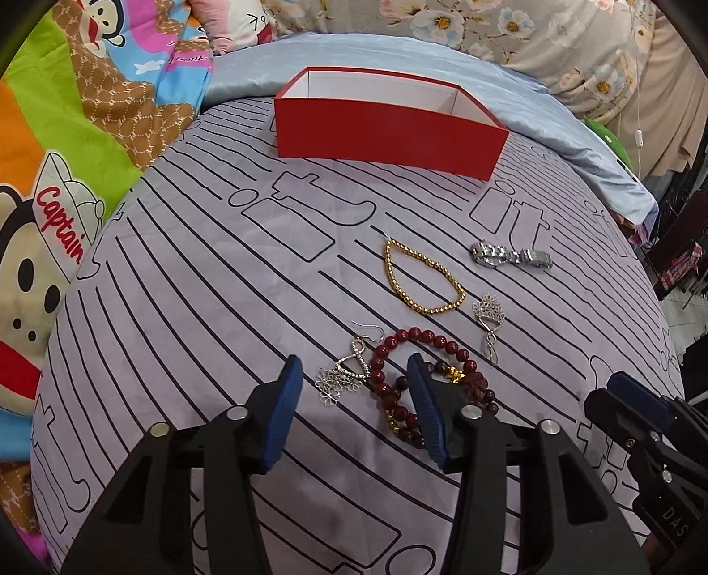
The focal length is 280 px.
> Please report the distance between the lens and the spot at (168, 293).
15.4 centimetres
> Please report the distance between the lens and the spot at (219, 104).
35.1 centimetres
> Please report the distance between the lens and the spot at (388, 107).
20.1 centimetres
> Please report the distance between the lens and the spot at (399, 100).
33.9 centimetres
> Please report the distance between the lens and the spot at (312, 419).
12.5 centimetres
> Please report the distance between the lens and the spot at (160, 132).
29.9 centimetres
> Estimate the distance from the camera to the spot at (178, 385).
12.4 centimetres
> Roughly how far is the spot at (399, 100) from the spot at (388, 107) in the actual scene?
18.8 centimetres
